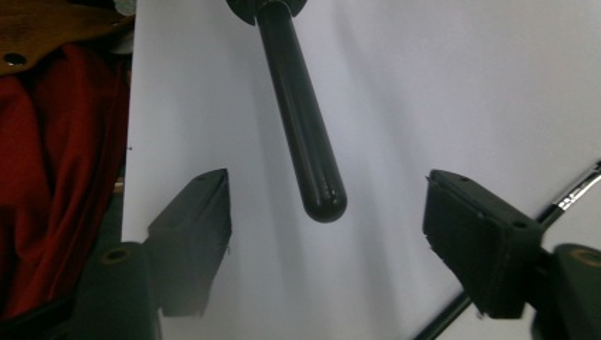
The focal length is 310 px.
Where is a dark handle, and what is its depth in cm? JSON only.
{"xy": [316, 167], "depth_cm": 8.4}
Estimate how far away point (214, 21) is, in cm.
19.2
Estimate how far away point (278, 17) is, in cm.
10.5
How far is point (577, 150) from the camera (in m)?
0.152
